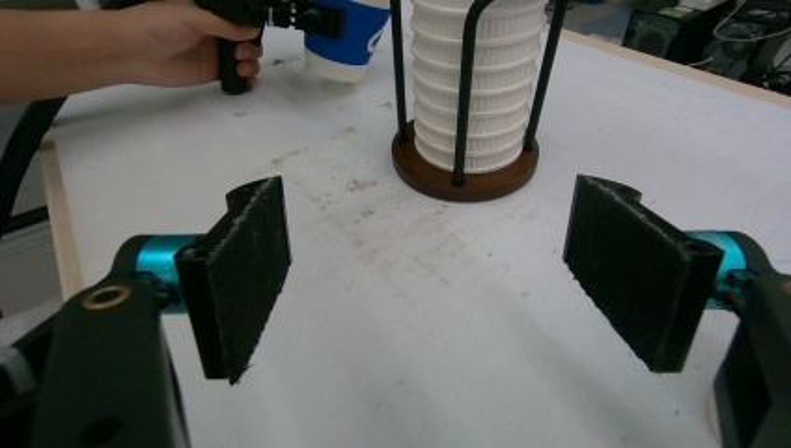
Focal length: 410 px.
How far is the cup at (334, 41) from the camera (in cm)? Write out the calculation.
Physical span ≈ 6.3 cm
Endpoints: (305, 41), (377, 41)
Apparent span = 377 - 305 = 72 px
Distance = focal length × physical span / apparent span = 410 × 6.3 / 72 = 35.9 cm
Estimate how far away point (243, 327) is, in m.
0.08
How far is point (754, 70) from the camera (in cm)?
137.6
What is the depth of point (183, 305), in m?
0.08
